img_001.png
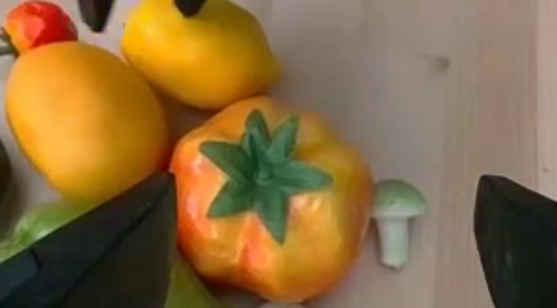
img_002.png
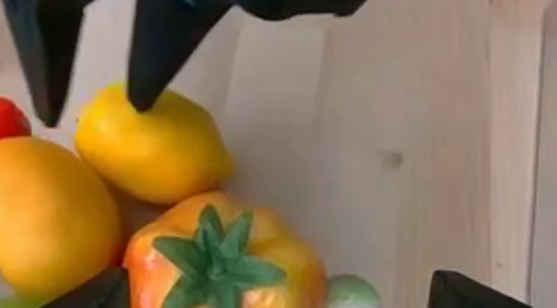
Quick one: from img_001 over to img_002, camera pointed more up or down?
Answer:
up
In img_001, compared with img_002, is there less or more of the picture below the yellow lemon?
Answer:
more
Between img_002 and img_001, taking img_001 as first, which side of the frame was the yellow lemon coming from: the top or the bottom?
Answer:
the top
